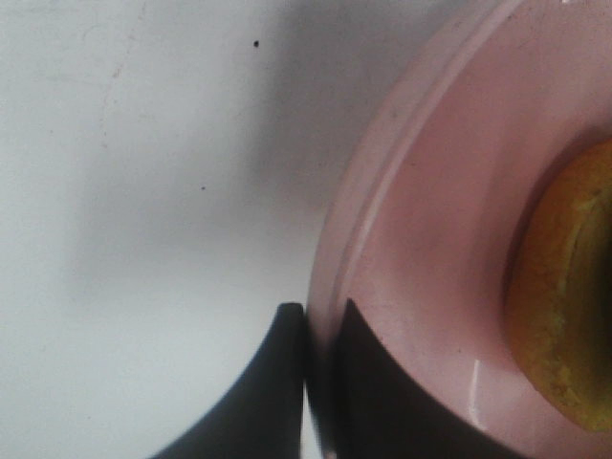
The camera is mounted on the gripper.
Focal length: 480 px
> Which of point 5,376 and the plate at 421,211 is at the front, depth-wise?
the plate at 421,211
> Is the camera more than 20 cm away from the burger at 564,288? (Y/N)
N
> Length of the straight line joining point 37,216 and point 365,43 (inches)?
4.3 in
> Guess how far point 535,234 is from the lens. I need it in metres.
0.139 m
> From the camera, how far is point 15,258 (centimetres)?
14.0 cm
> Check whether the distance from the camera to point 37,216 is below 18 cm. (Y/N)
Y
